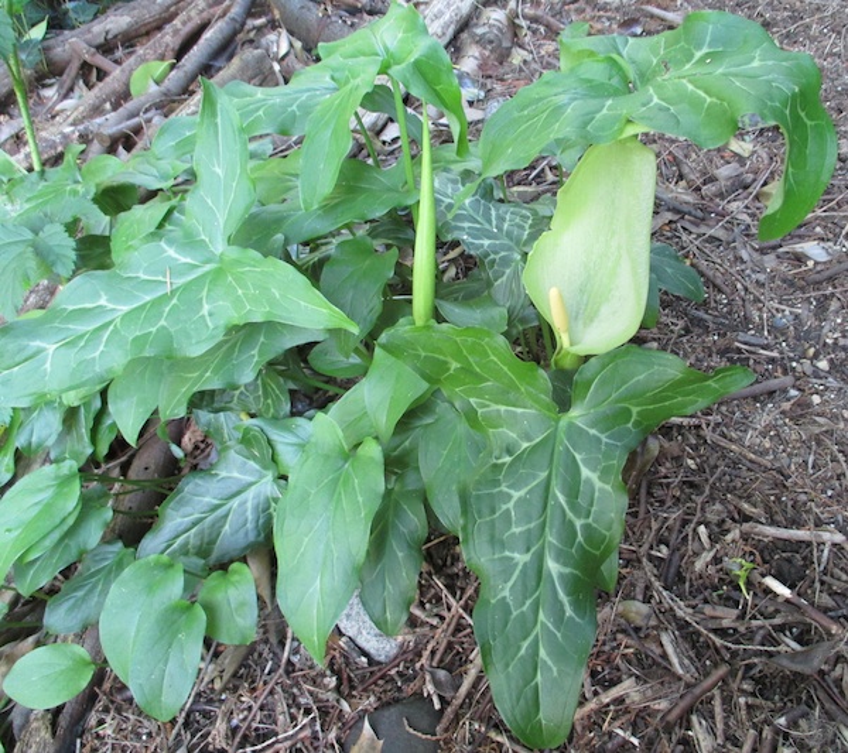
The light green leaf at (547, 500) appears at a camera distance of seventy-one centimetres.
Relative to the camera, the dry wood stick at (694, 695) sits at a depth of seventy-nine centimetres.
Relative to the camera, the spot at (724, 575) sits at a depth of eighty-four centimetres.
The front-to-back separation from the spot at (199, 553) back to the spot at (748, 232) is eighteen centimetres.
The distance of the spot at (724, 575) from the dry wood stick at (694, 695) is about ten centimetres.
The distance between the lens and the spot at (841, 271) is one hundred centimetres.
